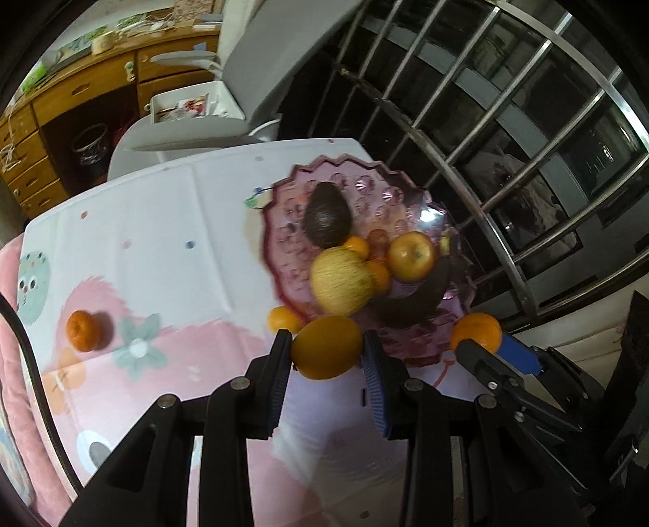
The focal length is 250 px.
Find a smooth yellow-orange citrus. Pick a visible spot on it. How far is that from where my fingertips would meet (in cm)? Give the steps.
Where the fingertips would meet: pixel (322, 340), depth ≈ 13.1 cm
Smooth yellow-orange citrus: pixel (327, 347), depth ≈ 10.8 cm
Forward = object depth - fingertip depth = 10.8 - 13.1 = -2.3 cm
Right of the fingertips ≈ 0.2 cm
Down from the fingertips ≈ -0.3 cm
Distance = √(forward² + right² + down²) = √((-2.3)² + 0.2² + (-0.3)²) = 2.3 cm
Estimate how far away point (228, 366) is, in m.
0.229
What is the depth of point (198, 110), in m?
0.580
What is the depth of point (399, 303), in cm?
25.6
